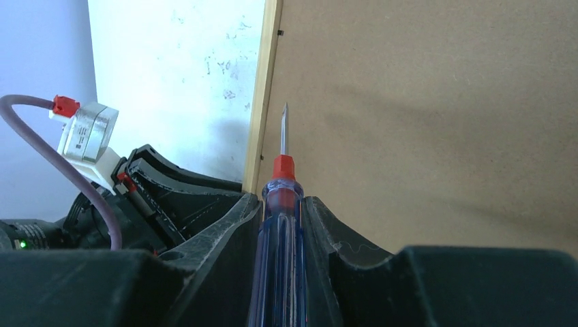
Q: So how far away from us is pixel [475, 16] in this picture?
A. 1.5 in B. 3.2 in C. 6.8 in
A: C.
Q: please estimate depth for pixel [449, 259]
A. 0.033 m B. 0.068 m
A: A.
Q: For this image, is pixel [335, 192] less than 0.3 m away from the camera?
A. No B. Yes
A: B.
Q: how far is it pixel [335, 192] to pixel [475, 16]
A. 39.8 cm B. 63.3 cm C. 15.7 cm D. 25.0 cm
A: C.
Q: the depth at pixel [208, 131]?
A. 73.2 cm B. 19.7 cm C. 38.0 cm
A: C.
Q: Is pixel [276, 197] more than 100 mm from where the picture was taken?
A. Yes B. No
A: A.
